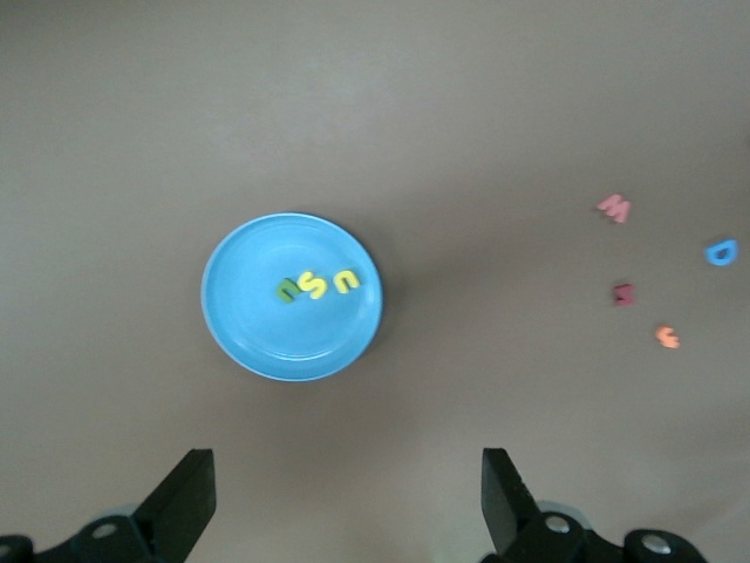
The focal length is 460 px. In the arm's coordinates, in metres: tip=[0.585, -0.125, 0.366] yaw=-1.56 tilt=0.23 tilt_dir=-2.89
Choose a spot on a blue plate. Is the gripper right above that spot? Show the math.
Blue plate: at (259, 305)
Going straight down, the gripper lands at: (350, 246)
Gap right in the image ≈ -0.108 m
Gap up in the image ≈ -0.068 m
Image right, in the arm's axes = (cos(yaw), sin(yaw)) = (cos(-1.56), sin(-1.56)) = (0.011, -1.000)
Image up, in the arm's axes = (-sin(yaw), cos(yaw)) = (1.000, 0.011)
Move = gap right × image right + gap up × image up = -0.108 × (0.011, -1.000) + (-0.068) × (1.000, 0.011) = (-0.069, 0.107) m
New position = tip + move = (0.585, -0.125) + (-0.069, 0.107) = (0.516, -0.018) m
Distance to move = √((-0.069)² + 0.107²) = 0.127 m
Lined up (within 0.02 m)? 0.127 ≥ 0.02, so no
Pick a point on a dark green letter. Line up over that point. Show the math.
Dark green letter: at (287, 290)
Going straight down, the gripper lands at: (350, 246)
Gap right in the image ≈ -0.074 m
Gap up in the image ≈ -0.051 m
Image right, in the arm's axes = (cos(yaw), sin(yaw)) = (cos(-1.56), sin(-1.56)) = (0.011, -1.000)
Image up, in the arm's axes = (-sin(yaw), cos(yaw)) = (1.000, 0.011)
Move = gap right × image right + gap up × image up = -0.074 × (0.011, -1.000) + (-0.051) × (1.000, 0.011) = (-0.052, 0.073) m
New position = tip + move = (0.585, -0.125) + (-0.052, 0.073) = (0.533, -0.052) m
Distance to move = √((-0.052)² + 0.073²) = 0.090 m
Lined up to begin with (within 0.02 m)? 0.090 ≥ 0.02, so no
